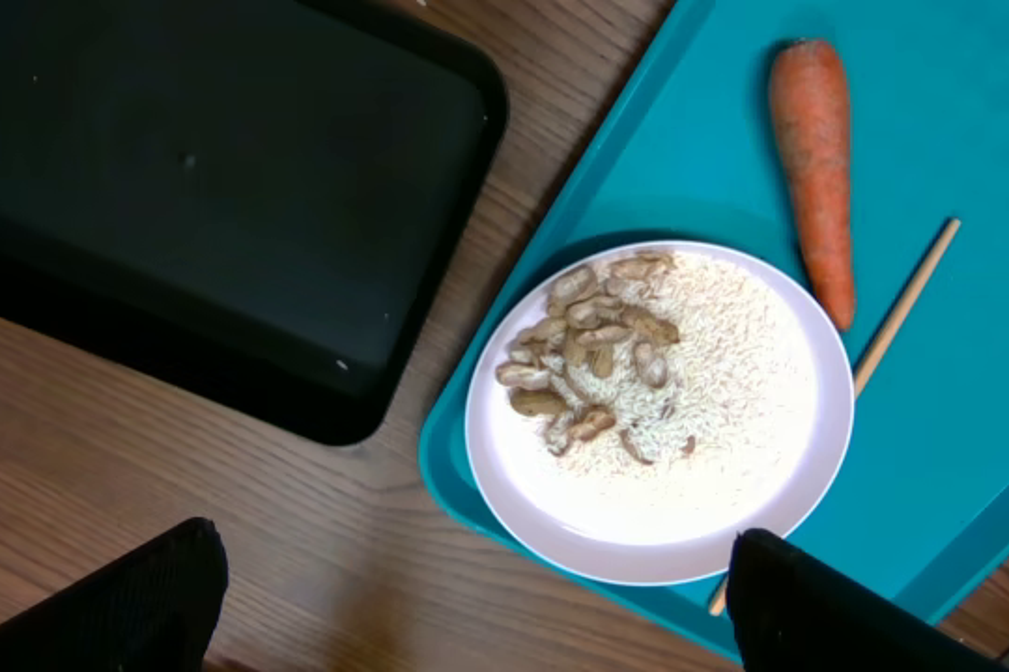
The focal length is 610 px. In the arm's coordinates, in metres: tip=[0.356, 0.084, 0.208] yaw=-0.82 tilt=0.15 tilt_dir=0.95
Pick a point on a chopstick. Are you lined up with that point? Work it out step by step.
Chopstick: pixel (910, 295)
Spot straight below the gripper: (489, 276)
Gap right in the image ≈ 0.200 m
Gap up in the image ≈ -0.004 m
Image right, in the arm's axes = (cos(yaw), sin(yaw)) = (cos(-0.82), sin(-0.82)) = (0.682, -0.731)
Image up, in the arm's axes = (-sin(yaw), cos(yaw)) = (0.731, 0.682)
Move = gap right × image right + gap up × image up = 0.200 × (0.682, -0.731) + (-0.004) × (0.731, 0.682) = (0.133, -0.149) m
Target = tip + move = (0.356, 0.084) + (0.133, -0.149) = (0.489, -0.065) m
Length of the move = √(0.133² + (-0.149)²) = 0.200 m
Lined up (within 0.02 m)? 0.200 ≥ 0.02, so no
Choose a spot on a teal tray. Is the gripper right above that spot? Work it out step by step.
Teal tray: pixel (955, 476)
Spot straight below the gripper: (489, 276)
Gap right in the image ≈ 0.249 m
Gap up in the image ≈ -0.102 m
Image right, in the arm's axes = (cos(yaw), sin(yaw)) = (cos(-0.82), sin(-0.82)) = (0.682, -0.731)
Image up, in the arm's axes = (-sin(yaw), cos(yaw)) = (0.731, 0.682)
Move = gap right × image right + gap up × image up = 0.249 × (0.682, -0.731) + (-0.102) × (0.731, 0.682) = (0.095, -0.252) m
Target = tip + move = (0.356, 0.084) + (0.095, -0.252) = (0.451, -0.168) m
Length of the move = √(0.095² + (-0.252)²) = 0.269 m
Lined up (within 0.02 m)? 0.269 ≥ 0.02, so no
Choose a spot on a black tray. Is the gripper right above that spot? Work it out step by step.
Black tray: pixel (122, 131)
Spot straight below the gripper: (489, 276)
Gap right in the image ≈ -0.172 m
Gap up in the image ≈ 0.066 m
Image right, in the arm's axes = (cos(yaw), sin(yaw)) = (cos(-0.82), sin(-0.82)) = (0.682, -0.731)
Image up, in the arm's axes = (-sin(yaw), cos(yaw)) = (0.731, 0.682)
Move = gap right × image right + gap up × image up = -0.172 × (0.682, -0.731) + 0.066 × (0.731, 0.682) = (-0.069, 0.171) m
Target = tip + move = (0.356, 0.084) + (-0.069, 0.171) = (0.287, 0.255) m
Length of the move = √((-0.069)² + 0.171²) = 0.184 m
Lined up (within 0.02 m)? 0.184 ≥ 0.02, so no
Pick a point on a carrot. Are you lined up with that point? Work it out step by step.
Carrot: pixel (806, 86)
Spot straight below the gripper: (489, 276)
Gap right in the image ≈ 0.124 m
Gap up in the image ≈ 0.086 m
Image right, in the arm's axes = (cos(yaw), sin(yaw)) = (cos(-0.82), sin(-0.82)) = (0.682, -0.731)
Image up, in the arm's axes = (-sin(yaw), cos(yaw)) = (0.731, 0.682)
Move = gap right × image right + gap up × image up = 0.124 × (0.682, -0.731) + 0.086 × (0.731, 0.682) = (0.147, -0.032) m
Target = tip + move = (0.356, 0.084) + (0.147, -0.032) = (0.503, 0.052) m
Length of the move = √(0.147² + (-0.032)²) = 0.150 m
Lined up (within 0.02 m)? 0.150 ≥ 0.02, so no
